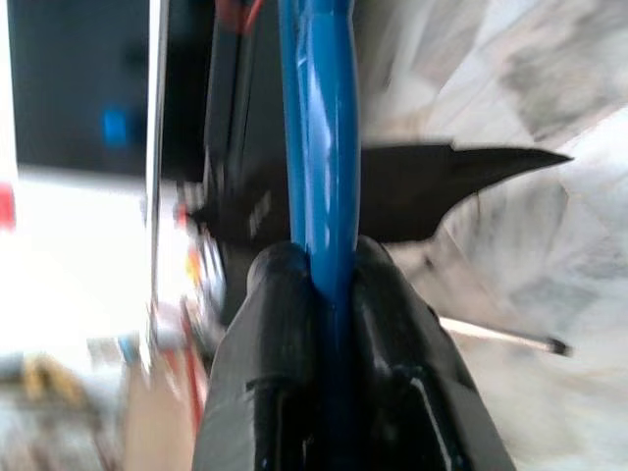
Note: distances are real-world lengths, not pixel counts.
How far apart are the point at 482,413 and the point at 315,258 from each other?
0.037 m

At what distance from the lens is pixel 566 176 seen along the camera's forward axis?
0.821 meters

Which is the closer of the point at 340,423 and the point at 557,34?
the point at 340,423

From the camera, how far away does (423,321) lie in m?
0.065

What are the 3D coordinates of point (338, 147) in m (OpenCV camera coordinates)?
(0.004, -0.015, 0.071)

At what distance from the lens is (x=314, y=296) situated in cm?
7.2

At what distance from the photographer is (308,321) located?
6.6cm

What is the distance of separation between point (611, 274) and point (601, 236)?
0.259 ft

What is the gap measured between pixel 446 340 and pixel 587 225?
96.1 cm

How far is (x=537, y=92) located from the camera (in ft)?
2.851

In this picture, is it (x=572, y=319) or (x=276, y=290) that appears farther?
(x=572, y=319)

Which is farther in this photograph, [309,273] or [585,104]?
[585,104]

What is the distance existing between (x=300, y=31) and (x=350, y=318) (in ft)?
0.191

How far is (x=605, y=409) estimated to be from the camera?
2.590 ft

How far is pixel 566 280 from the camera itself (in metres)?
0.874

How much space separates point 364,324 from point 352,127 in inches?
1.40

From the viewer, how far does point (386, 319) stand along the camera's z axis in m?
0.065

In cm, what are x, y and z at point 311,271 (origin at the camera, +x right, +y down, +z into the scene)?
(-0.1, 0.8, 7.4)

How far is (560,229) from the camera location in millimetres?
877

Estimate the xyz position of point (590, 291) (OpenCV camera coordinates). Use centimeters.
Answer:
(58.7, 13.2, 83.0)

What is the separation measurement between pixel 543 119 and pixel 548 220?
22.7 centimetres
